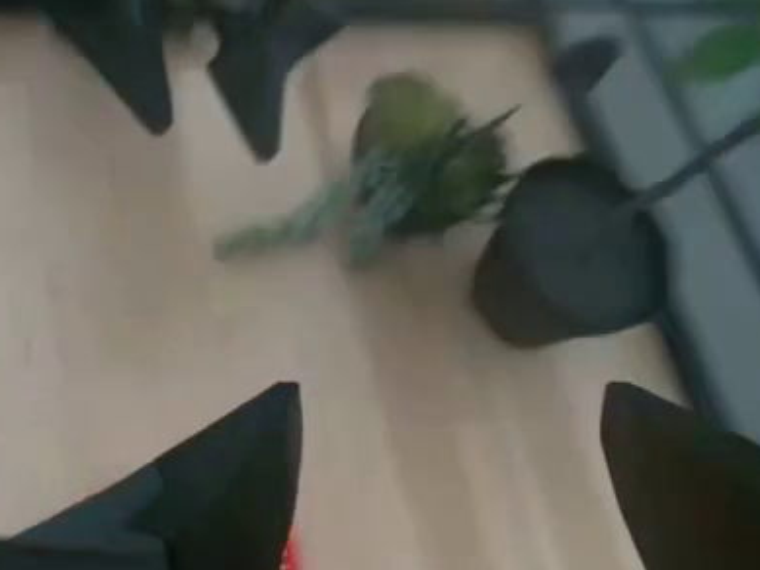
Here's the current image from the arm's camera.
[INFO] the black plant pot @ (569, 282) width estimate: 124 millimeters
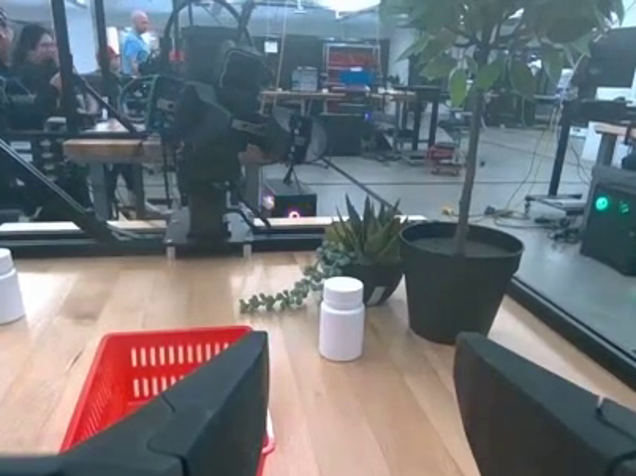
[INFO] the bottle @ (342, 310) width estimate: 40 millimeters
